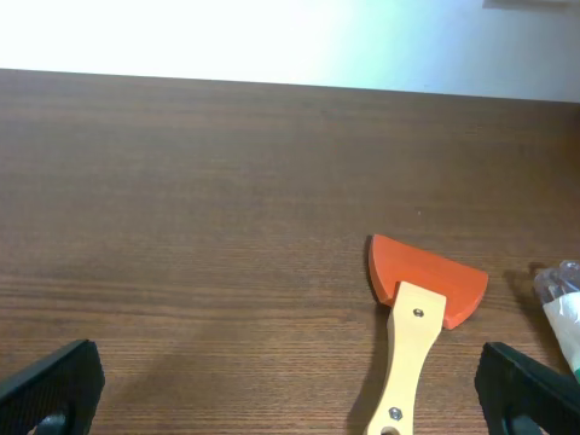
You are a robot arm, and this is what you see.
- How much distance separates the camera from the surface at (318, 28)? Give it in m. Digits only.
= 0.553
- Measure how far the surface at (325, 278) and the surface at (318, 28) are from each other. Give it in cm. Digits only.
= 39.8
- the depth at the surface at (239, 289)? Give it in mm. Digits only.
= 295
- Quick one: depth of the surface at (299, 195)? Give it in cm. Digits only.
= 39.1
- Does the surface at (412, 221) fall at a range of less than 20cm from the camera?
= no
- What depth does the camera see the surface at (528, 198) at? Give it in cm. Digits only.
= 42.7
